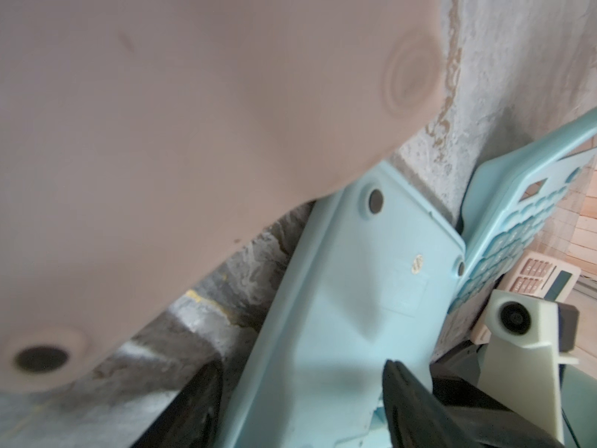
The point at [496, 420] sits 6 inches from the camera.
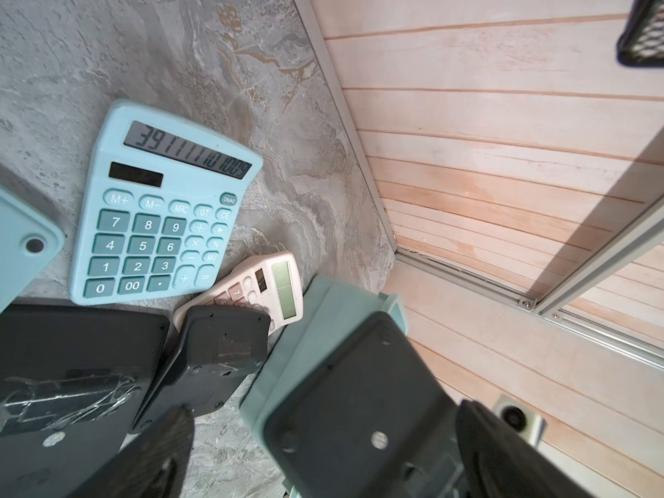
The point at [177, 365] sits 10 inches from the camera.
